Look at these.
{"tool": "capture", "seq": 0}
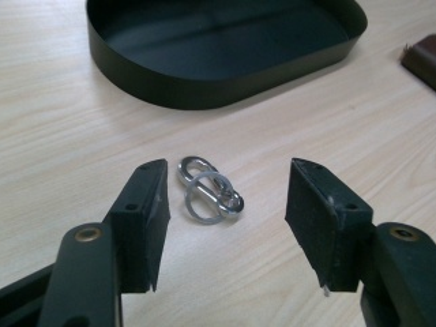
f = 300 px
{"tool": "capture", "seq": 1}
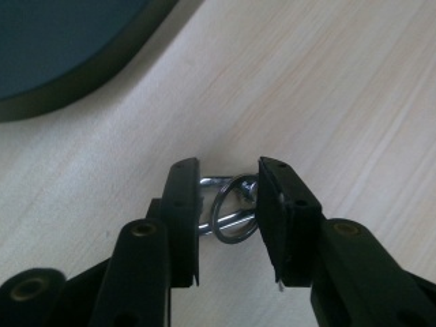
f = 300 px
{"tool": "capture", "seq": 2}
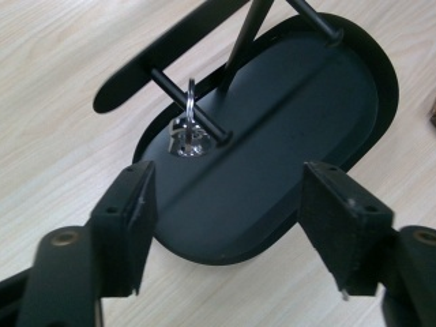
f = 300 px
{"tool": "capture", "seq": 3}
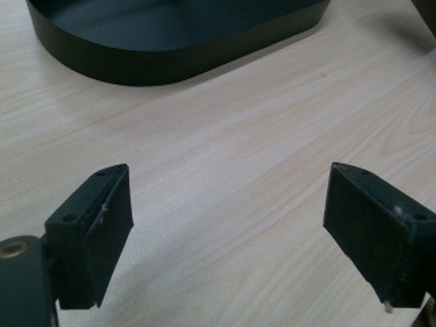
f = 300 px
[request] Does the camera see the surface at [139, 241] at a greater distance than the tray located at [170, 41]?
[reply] no
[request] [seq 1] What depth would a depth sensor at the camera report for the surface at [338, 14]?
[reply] 14.0 centimeters
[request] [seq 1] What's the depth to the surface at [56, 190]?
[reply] 11.2 centimeters
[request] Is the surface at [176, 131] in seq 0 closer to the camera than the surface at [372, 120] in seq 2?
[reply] yes
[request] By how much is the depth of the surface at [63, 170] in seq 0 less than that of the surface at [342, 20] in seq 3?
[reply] 14.7 centimeters
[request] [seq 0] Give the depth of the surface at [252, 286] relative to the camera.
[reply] 15.8 centimeters
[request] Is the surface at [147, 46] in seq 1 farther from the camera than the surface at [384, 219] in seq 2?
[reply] yes
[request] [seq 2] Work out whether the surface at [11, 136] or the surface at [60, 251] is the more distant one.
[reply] the surface at [11, 136]
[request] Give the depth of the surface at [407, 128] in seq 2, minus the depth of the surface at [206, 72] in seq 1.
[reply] 20.6 centimeters
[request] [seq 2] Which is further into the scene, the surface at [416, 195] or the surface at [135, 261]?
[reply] the surface at [416, 195]
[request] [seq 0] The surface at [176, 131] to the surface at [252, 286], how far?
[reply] 11.0 centimeters
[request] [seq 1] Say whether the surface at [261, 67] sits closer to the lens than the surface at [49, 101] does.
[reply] no
